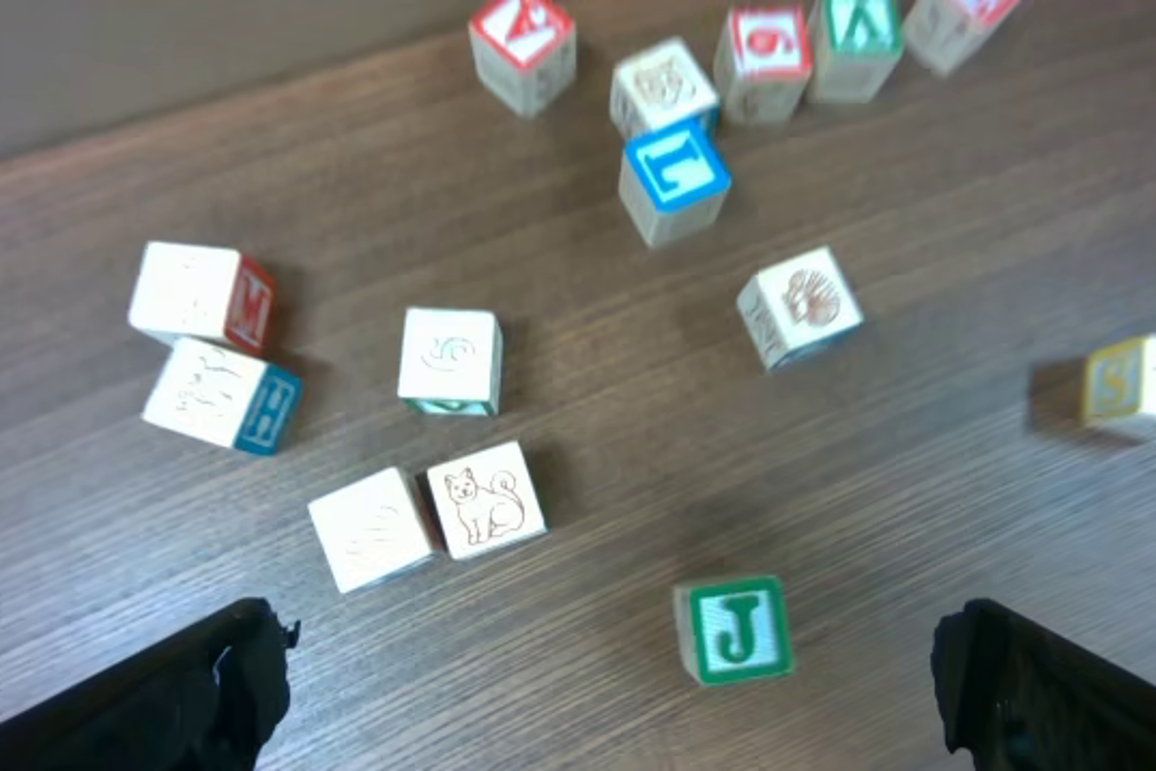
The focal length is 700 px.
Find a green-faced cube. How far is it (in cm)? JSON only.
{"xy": [729, 611], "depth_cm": 21.7}
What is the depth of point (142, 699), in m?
0.069
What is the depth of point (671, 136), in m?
0.251
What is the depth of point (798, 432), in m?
0.265
